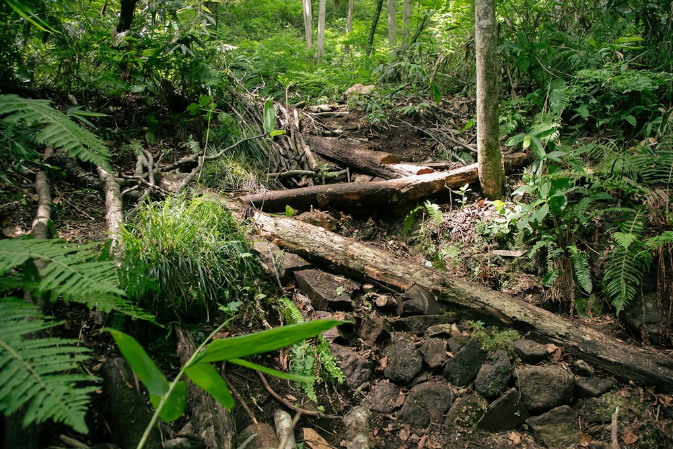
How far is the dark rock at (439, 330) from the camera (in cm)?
320.3
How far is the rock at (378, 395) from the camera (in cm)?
283.6
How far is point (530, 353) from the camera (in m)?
3.043
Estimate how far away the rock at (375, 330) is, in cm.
313.9
